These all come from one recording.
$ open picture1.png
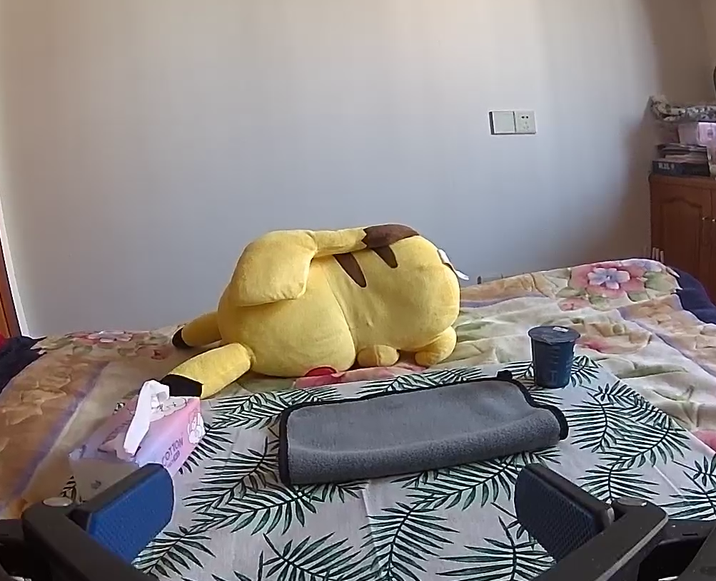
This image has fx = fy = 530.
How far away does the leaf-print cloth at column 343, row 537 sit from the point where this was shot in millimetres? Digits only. 392
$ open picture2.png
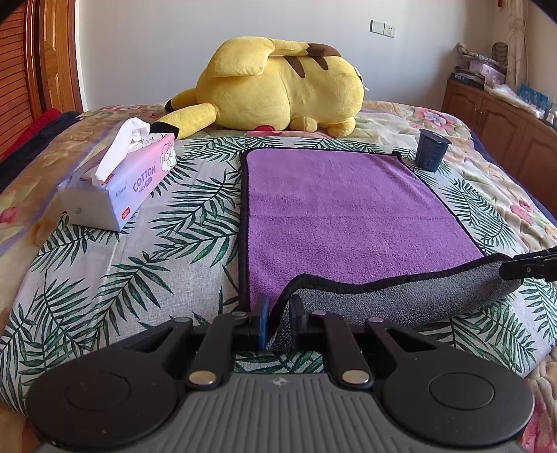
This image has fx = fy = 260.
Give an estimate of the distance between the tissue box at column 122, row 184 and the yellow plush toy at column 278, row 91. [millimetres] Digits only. 393
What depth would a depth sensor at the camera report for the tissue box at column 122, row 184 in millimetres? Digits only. 219
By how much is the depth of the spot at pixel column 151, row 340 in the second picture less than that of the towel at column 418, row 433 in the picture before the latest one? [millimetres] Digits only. 459
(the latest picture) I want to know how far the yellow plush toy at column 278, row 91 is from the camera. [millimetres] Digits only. 474
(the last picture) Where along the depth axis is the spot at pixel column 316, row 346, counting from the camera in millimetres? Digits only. 95
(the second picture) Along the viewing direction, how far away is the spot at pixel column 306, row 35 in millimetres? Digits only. 1122
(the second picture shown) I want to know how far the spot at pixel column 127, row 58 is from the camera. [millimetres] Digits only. 1051
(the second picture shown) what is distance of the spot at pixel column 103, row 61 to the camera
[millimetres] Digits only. 1014
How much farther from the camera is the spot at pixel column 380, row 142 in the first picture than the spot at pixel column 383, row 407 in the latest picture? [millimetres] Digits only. 1706
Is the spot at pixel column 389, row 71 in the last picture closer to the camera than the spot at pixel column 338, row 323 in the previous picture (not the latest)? No
